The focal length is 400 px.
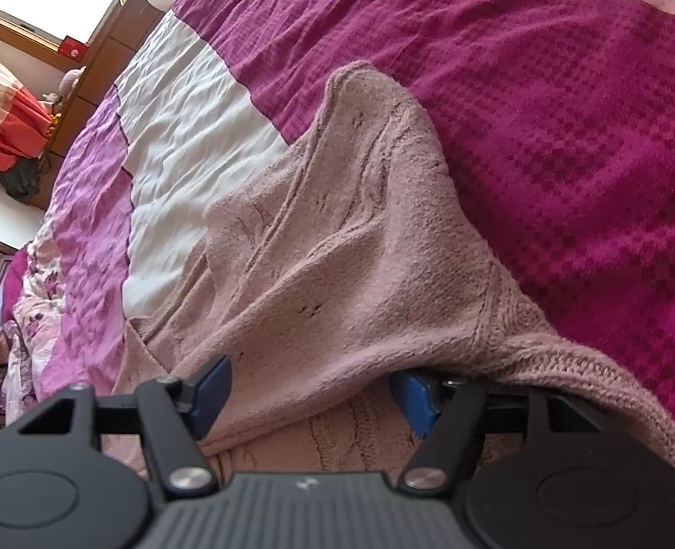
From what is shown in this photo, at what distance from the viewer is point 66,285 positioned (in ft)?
2.864

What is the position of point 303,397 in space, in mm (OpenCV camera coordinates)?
(-12, 44, 140)

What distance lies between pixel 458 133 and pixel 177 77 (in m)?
0.682

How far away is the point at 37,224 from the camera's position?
75.39 inches

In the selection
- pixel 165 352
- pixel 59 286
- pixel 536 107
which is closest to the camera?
pixel 536 107

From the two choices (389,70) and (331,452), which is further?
(389,70)

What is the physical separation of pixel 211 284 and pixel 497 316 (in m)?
0.222

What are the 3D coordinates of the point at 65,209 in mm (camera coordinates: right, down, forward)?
(-770, -184, 944)

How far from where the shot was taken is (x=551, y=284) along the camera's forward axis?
0.409 feet

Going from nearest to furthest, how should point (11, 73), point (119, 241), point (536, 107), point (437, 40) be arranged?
point (536, 107) → point (437, 40) → point (119, 241) → point (11, 73)

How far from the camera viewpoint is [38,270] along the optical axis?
1.004m

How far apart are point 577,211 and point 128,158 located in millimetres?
733

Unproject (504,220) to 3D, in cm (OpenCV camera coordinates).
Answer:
(6.4, -2.0, 14.4)

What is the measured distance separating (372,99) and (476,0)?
0.094m

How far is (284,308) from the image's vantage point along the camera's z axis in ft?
0.513

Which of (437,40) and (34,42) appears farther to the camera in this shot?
(34,42)

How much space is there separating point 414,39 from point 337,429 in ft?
0.696

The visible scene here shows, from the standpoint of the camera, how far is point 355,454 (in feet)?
0.453

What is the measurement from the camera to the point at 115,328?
0.462m

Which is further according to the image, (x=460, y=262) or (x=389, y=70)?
(x=389, y=70)

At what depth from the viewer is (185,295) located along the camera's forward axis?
0.313 m

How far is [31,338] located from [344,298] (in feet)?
3.416

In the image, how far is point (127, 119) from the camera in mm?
789
